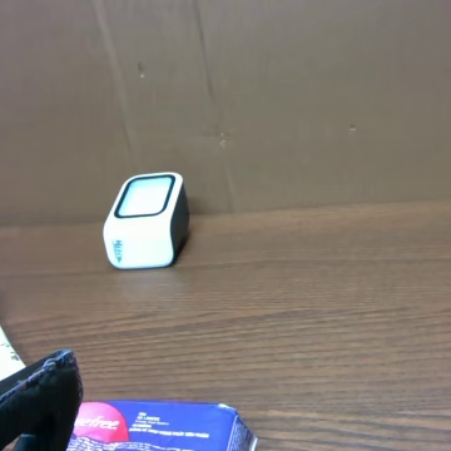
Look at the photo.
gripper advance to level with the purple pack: 9.3 cm.
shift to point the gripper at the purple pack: Left 9.2 cm, then down 13.4 cm.
